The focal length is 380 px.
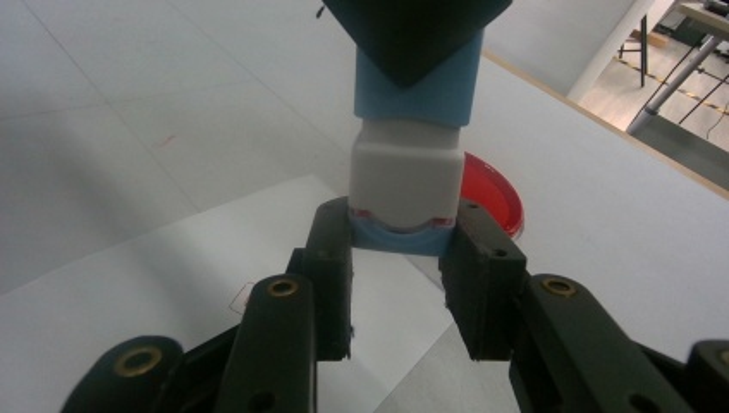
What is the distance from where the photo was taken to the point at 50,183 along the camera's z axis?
148 millimetres

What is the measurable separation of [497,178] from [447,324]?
0.10m

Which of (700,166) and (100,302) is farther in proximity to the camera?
(700,166)

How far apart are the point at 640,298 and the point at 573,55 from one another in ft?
5.21

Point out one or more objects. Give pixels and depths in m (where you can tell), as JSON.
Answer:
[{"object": "round red dish", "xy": [494, 202]}, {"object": "small blue-and-white block", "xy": [404, 176], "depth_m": 0.082}]

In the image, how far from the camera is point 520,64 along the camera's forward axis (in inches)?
62.72

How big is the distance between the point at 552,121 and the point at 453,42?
32.7 cm

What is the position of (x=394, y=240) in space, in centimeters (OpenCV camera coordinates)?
(0.7, 0.8, 8.6)

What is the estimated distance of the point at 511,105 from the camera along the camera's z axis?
347 millimetres

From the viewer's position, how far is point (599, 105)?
2.46m

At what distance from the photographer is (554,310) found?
0.06 metres

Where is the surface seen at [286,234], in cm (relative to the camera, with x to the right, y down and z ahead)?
(-3.4, 1.3, 16.4)

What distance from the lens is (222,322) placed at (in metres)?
0.13

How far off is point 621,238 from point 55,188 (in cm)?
30.6

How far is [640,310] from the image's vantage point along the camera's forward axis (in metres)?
0.20

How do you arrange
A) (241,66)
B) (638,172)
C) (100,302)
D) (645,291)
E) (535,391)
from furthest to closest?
(638,172) > (241,66) > (645,291) > (100,302) > (535,391)

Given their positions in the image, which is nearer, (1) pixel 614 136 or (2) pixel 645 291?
(2) pixel 645 291

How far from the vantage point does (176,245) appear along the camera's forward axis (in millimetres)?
144
